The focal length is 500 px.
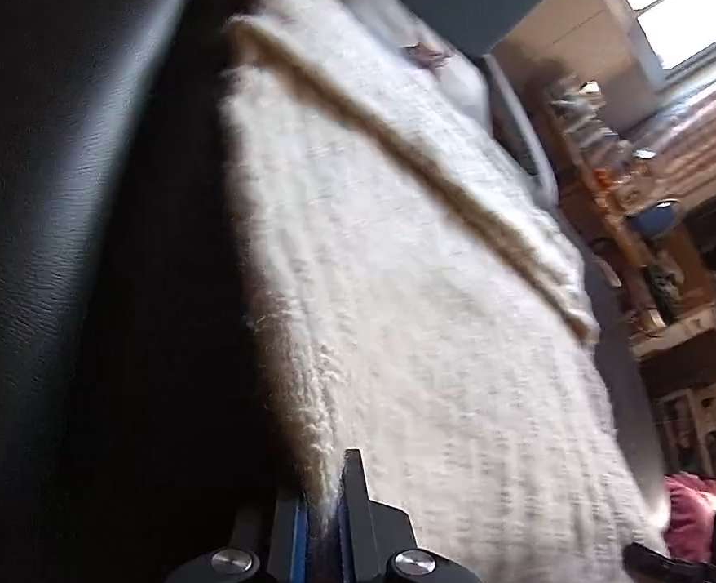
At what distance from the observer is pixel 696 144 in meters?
1.47

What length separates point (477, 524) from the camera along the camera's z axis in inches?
6.27

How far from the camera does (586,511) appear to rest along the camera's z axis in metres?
0.21

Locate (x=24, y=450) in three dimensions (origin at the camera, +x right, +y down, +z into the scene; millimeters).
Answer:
(-100, 47, 123)

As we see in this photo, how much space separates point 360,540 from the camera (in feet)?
0.29

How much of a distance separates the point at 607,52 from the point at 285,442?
1772 millimetres

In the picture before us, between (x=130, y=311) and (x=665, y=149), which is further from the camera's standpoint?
(x=665, y=149)

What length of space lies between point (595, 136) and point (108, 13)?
1.46 meters

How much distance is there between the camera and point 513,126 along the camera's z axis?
1017 mm

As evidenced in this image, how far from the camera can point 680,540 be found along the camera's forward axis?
33.59 inches

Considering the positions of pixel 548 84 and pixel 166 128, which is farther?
pixel 548 84

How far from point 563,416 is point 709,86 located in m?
1.89

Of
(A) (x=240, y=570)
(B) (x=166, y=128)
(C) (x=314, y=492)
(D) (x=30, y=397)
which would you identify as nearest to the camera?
(A) (x=240, y=570)

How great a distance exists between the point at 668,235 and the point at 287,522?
8.226 ft

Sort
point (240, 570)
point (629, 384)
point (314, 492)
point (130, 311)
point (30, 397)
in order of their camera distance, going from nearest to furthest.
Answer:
point (240, 570)
point (314, 492)
point (30, 397)
point (130, 311)
point (629, 384)

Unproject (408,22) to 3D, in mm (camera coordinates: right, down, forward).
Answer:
(106, -525, 885)

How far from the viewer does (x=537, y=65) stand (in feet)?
4.76

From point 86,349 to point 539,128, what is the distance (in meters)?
1.62

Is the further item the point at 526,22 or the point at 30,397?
the point at 526,22

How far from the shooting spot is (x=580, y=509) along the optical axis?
0.675ft

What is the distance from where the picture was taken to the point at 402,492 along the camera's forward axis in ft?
0.47

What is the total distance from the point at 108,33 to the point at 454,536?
29.4 cm

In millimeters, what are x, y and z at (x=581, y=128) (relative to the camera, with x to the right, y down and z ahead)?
(696, -508, 1400)
